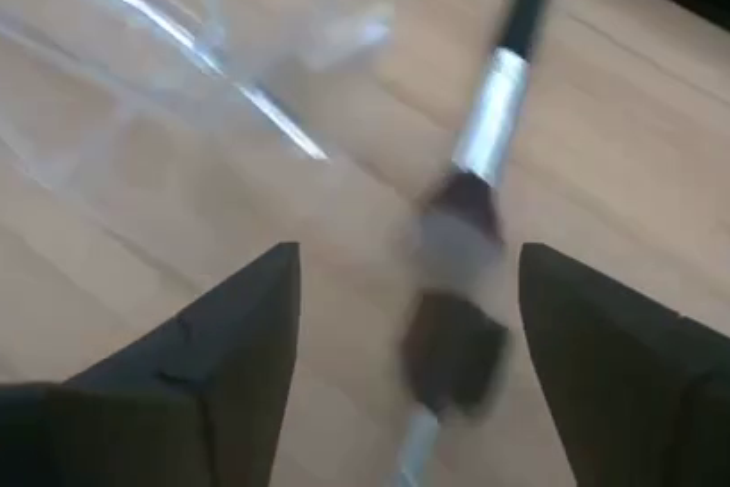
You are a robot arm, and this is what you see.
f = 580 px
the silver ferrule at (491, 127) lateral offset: right 2.9 centimeters
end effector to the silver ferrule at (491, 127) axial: 7.5 centimeters
